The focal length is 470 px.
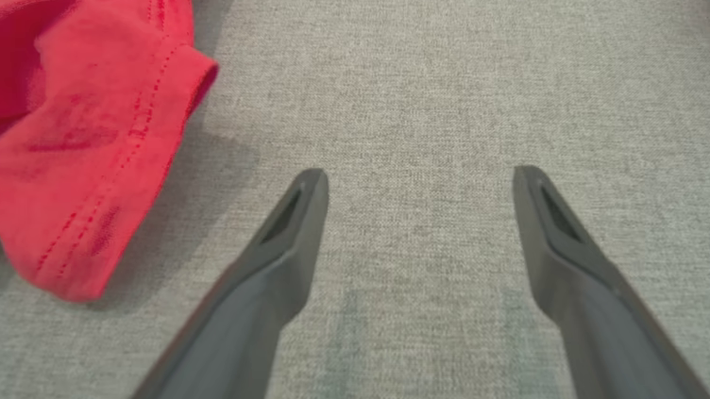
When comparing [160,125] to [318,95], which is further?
[318,95]

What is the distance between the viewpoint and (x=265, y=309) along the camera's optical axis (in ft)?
0.259

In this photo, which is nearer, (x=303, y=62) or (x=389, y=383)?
(x=389, y=383)

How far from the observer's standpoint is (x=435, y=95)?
0.184 meters

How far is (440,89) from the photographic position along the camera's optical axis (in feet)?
0.609

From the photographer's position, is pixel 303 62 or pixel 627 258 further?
pixel 303 62

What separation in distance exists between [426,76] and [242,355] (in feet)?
0.486

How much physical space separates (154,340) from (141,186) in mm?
45

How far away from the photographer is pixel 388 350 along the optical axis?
0.135 m

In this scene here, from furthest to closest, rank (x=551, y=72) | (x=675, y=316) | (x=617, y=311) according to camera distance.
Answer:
(x=551, y=72) → (x=675, y=316) → (x=617, y=311)

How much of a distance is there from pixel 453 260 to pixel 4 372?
135 millimetres

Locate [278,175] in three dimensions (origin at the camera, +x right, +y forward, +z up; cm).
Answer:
(-2.7, 17.0, 0.9)

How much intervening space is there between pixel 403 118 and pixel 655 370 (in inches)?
5.19

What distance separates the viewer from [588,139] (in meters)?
0.165

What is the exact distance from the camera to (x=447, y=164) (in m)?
0.165

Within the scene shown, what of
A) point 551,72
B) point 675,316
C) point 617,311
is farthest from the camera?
point 551,72

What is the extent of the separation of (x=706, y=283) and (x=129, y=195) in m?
0.171

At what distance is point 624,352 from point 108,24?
0.154m

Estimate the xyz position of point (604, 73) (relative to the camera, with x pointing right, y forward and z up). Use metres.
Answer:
(0.106, 0.183, 0.053)

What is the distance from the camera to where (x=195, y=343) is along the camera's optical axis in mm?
70

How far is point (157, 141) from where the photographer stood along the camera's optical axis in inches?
5.53

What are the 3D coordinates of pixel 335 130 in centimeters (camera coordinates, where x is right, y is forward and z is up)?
(-0.7, 17.8, 2.6)

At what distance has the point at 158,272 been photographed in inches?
6.12
